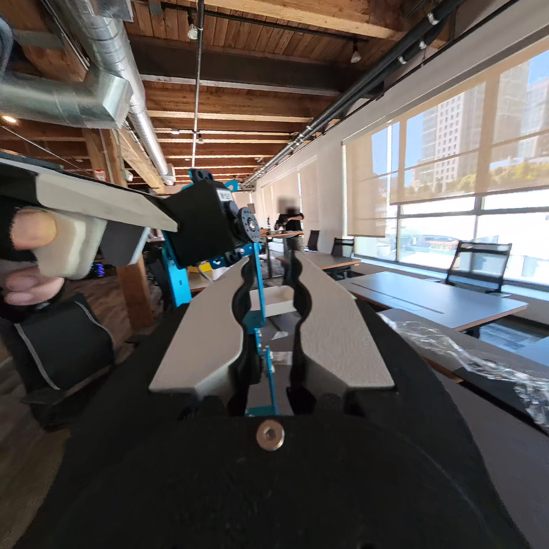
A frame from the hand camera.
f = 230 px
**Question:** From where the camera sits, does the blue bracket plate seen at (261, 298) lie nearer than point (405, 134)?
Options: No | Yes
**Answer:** Yes

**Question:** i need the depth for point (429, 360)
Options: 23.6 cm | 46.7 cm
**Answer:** 46.7 cm

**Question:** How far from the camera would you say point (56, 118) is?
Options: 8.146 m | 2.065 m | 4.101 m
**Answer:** 2.065 m

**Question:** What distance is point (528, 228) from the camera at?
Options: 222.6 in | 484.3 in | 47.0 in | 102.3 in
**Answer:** 102.3 in

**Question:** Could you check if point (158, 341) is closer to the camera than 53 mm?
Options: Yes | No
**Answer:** No

